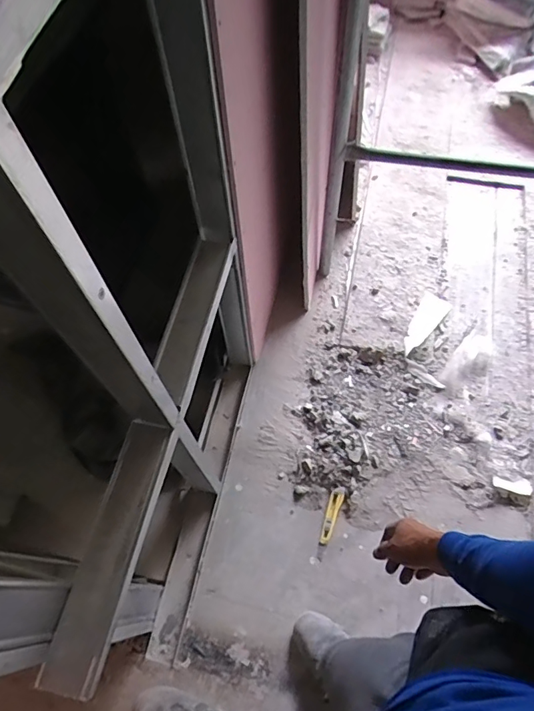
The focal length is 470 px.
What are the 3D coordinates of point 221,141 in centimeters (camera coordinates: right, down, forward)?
(-7.5, -34.9, 76.8)

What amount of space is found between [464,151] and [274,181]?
1367 mm

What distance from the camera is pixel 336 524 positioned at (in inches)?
50.19

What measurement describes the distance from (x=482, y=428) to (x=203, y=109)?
114.8 cm

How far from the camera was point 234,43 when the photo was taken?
939 millimetres

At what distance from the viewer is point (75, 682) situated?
627 mm

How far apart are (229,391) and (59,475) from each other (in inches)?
22.55

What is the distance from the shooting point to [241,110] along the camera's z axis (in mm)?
1043

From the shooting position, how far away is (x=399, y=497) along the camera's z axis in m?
1.30

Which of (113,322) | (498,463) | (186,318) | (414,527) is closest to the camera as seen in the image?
(113,322)

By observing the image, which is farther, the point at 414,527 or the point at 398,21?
the point at 398,21

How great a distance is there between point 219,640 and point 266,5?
1.37m

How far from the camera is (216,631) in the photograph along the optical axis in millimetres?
1166

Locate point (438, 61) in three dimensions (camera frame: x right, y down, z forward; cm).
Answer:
(77.9, -133.7, 213.8)

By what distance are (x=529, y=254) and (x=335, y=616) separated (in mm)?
1367

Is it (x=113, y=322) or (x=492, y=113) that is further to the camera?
(x=492, y=113)

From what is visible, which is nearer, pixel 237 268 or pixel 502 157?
pixel 237 268

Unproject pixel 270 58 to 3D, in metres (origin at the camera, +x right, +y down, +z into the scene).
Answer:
(0.007, -0.579, 0.915)

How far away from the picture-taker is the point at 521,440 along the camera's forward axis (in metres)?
1.36

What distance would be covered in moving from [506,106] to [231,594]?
2.27 metres

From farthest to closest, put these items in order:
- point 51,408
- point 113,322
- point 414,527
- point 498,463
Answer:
point 51,408 → point 498,463 → point 414,527 → point 113,322

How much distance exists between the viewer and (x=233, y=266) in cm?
104.1

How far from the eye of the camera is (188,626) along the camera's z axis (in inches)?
46.10
